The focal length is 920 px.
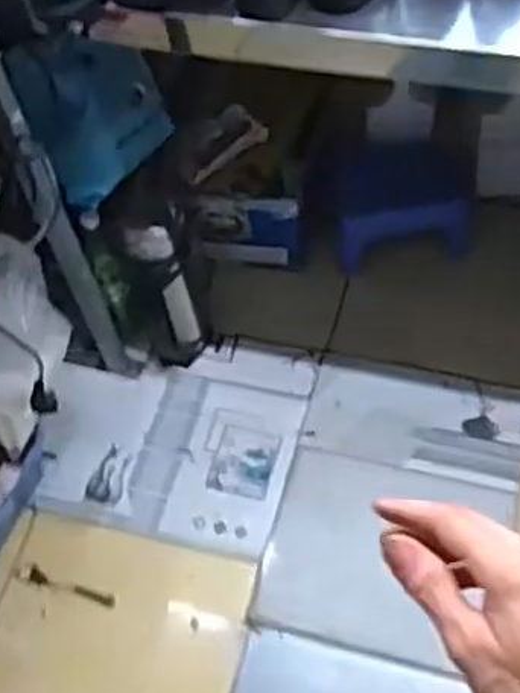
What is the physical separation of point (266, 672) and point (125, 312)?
0.669 m

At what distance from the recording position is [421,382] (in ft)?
5.568

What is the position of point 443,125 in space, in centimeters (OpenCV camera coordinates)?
(35.2, -42.5, 176.5)

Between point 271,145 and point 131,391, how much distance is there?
529 mm

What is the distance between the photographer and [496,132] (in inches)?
68.55

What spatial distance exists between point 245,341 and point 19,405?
20.76 inches

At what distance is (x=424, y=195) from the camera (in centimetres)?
180.9

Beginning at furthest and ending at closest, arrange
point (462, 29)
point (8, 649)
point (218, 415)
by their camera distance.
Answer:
1. point (218, 415)
2. point (8, 649)
3. point (462, 29)

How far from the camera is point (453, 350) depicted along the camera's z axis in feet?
5.652

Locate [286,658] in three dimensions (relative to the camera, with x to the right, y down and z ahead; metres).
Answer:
(0.041, 0.479, 1.424)

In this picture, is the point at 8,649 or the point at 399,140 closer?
the point at 8,649

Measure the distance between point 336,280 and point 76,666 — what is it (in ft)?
2.754

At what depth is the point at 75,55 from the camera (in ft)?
4.465

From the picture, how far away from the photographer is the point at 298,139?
1804 millimetres

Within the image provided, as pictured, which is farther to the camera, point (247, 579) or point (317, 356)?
point (317, 356)

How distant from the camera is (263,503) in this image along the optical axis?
5.140ft

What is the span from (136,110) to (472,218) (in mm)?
669

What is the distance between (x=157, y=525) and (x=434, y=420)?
0.512 m

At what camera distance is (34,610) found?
152.4 cm

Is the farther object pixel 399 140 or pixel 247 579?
pixel 399 140

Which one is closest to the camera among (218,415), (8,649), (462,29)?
(462,29)

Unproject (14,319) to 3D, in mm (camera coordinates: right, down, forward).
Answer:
(-336, -36, 1268)

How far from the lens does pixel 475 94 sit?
68.11 inches
